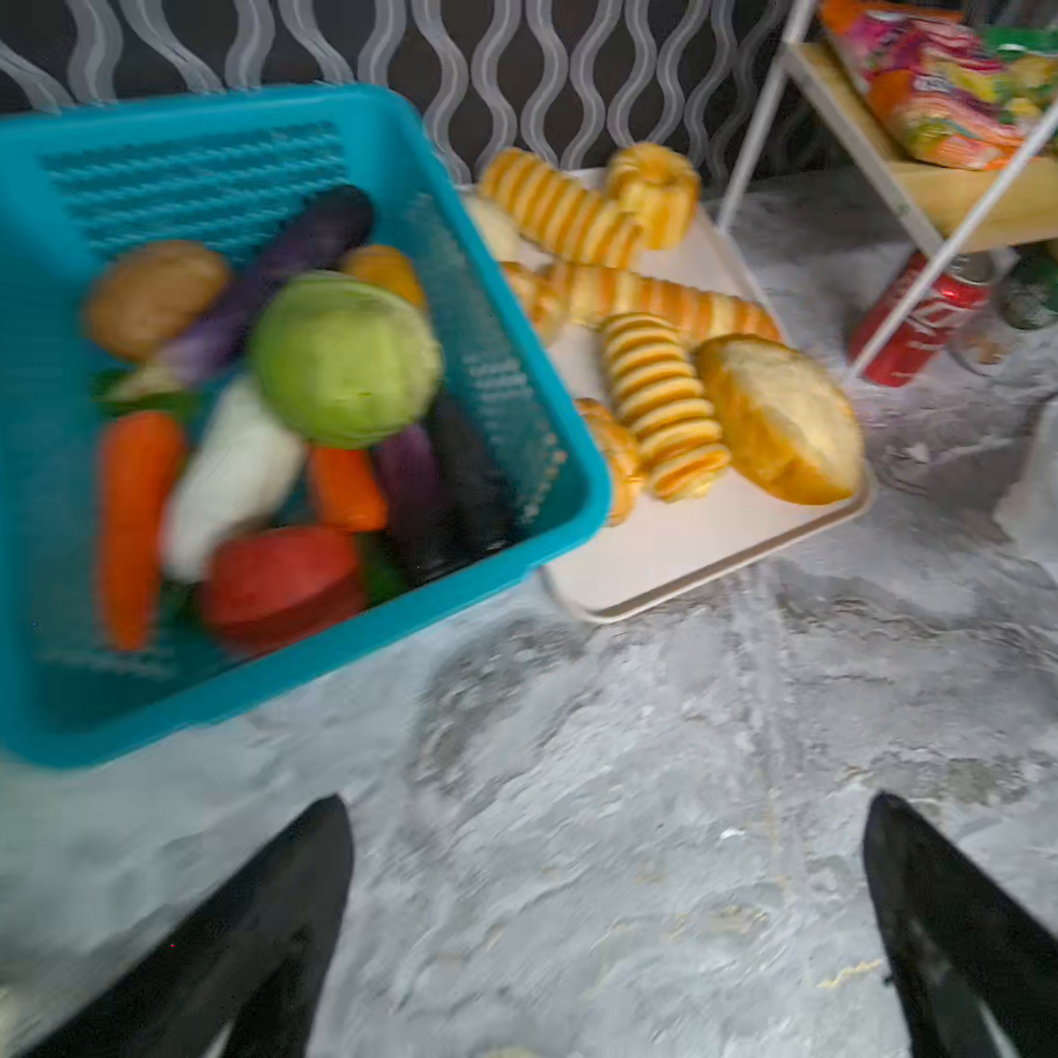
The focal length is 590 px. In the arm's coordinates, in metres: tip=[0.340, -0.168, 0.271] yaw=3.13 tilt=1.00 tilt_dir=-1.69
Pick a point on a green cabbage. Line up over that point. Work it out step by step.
Green cabbage: at (346, 356)
Spot straight below the gripper: (518, 857)
Error right in the picture ~ -0.110 m
Error up in the picture ~ 0.213 m
Picture right, in the arm's axes = (cos(yaw), sin(yaw)) = (cos(3.13), sin(3.13)) = (-1.000, 0.012)
Picture up, in the arm's axes = (-sin(yaw), cos(yaw)) = (-0.012, -1.000)
Move = error right * picture right + error up * picture up = -0.110 * (-1.000, 0.012) + 0.213 * (-0.012, -1.000) = (0.107, -0.214) m
New position = tip + move = (0.340, -0.168) + (0.107, -0.214) = (0.447, -0.382) m
Length of the move = sqrt(0.107**2 + (-0.214)**2) = 0.239 m
Already lined up (within 0.02 m)? 0.239 >= 0.02, so no
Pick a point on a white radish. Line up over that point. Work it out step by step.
White radish: at (234, 477)
Spot straight below the gripper: (518, 857)
Error right in the picture ~ -0.171 m
Error up in the picture ~ 0.171 m
Picture right, in the arm's axes = (cos(yaw), sin(yaw)) = (cos(3.13), sin(3.13)) = (-1.000, 0.012)
Picture up, in the arm's axes = (-sin(yaw), cos(yaw)) = (-0.012, -1.000)
Move = error right * picture right + error up * picture up = -0.171 * (-1.000, 0.012) + 0.171 * (-0.012, -1.000) = (0.169, -0.173) m
New position = tip + move = (0.340, -0.168) + (0.169, -0.173) = (0.509, -0.341) m
Length of the move = sqrt(0.169**2 + (-0.173)**2) = 0.242 m
Already lined up (within 0.02 m)? 0.242 >= 0.02, so no
